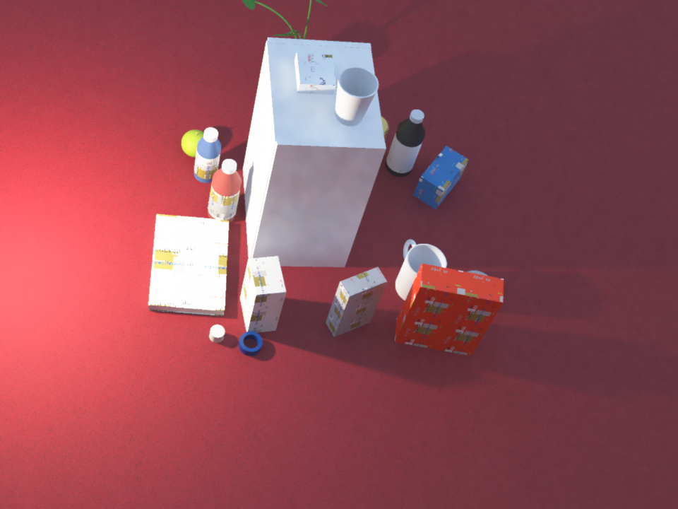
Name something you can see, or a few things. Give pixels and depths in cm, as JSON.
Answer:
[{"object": "bottle", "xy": [224, 192], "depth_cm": 235.3}]

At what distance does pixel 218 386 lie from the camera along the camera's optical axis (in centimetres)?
223.8

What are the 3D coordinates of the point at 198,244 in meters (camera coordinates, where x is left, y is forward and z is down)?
(0.300, 2.386, -0.022)

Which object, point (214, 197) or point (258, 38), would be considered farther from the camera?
point (258, 38)

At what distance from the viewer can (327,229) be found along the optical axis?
2316 millimetres

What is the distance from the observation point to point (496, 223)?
8.499 ft

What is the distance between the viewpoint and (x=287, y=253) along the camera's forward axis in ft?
7.805

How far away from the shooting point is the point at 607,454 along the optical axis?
7.594ft

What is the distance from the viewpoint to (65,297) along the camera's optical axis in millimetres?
2283

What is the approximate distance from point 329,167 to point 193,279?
0.411 meters

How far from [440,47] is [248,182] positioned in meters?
0.732

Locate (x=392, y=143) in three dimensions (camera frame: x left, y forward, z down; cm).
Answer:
(-12.2, 256.2, -25.3)

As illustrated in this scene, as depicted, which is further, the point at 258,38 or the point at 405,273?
the point at 258,38

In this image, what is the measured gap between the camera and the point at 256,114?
7.666ft

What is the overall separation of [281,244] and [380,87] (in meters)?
0.607

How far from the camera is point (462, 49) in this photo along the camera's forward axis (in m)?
2.880

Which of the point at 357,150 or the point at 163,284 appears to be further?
the point at 163,284

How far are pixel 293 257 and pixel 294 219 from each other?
14.5cm
